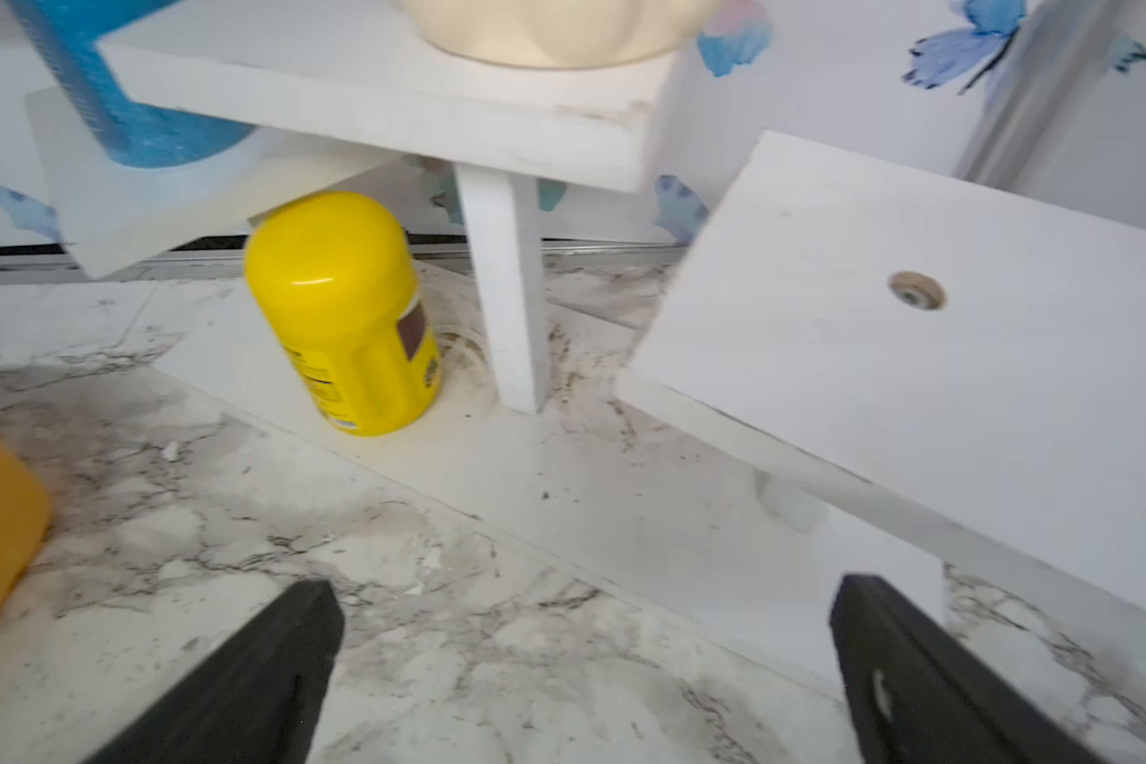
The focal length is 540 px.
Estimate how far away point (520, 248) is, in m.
0.23
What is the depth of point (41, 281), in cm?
43.1
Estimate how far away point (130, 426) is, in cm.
33.3
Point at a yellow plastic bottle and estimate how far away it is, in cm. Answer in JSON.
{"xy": [329, 260], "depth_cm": 23.7}
